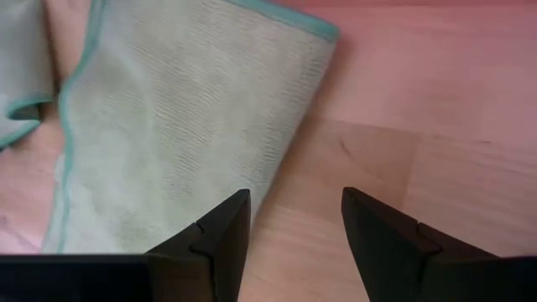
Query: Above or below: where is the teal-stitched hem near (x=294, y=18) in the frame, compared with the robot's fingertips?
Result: Above.
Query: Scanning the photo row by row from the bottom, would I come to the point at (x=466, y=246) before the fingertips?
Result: Yes.
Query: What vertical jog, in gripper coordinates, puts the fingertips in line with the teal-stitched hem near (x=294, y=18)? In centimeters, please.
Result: 7.0 cm up.
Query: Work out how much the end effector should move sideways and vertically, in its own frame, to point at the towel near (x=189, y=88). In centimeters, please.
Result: 5.7 cm to the left, 3.5 cm up.
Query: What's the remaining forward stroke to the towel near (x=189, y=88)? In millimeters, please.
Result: About 64 mm.
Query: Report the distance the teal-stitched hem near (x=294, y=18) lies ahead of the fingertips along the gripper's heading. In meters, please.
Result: About 0.039 m.
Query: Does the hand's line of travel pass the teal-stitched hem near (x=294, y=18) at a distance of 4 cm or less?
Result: No.
